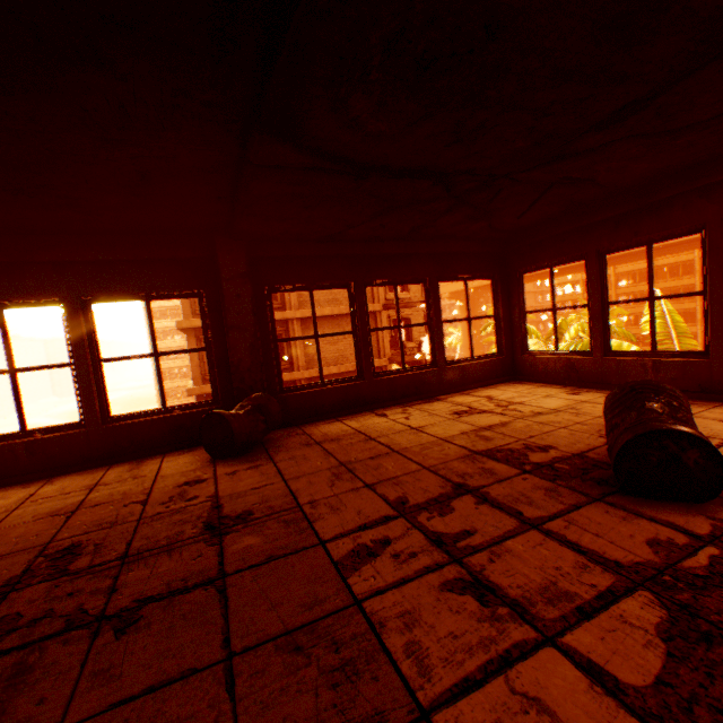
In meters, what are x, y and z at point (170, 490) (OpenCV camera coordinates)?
(-1.72, 1.16, 3.25)

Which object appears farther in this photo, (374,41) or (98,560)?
(98,560)

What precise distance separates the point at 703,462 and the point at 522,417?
220cm

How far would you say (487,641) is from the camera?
4.55ft

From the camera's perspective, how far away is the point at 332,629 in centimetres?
152

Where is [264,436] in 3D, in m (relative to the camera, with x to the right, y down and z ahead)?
(-1.17, 0.91, 4.39)

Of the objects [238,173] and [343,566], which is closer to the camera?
[343,566]

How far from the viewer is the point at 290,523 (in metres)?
2.43

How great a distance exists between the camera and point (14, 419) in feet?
222

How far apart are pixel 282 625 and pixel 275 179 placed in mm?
3033

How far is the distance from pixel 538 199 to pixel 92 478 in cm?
581

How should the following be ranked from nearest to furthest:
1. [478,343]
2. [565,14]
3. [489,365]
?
1. [565,14]
2. [489,365]
3. [478,343]

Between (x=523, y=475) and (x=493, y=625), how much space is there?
1.50 metres

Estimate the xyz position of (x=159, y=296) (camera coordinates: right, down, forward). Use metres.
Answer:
(-2.56, -0.82, 4.58)

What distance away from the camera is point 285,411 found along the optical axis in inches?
205

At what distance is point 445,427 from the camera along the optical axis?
4227 mm

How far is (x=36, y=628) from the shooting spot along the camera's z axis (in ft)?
5.65

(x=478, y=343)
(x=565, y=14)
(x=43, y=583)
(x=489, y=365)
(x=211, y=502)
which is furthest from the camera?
(x=478, y=343)

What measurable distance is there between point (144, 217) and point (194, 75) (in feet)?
7.66

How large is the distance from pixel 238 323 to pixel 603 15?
4234 mm

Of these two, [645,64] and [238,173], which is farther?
[238,173]

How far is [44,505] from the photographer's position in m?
3.24

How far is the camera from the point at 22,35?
1552mm
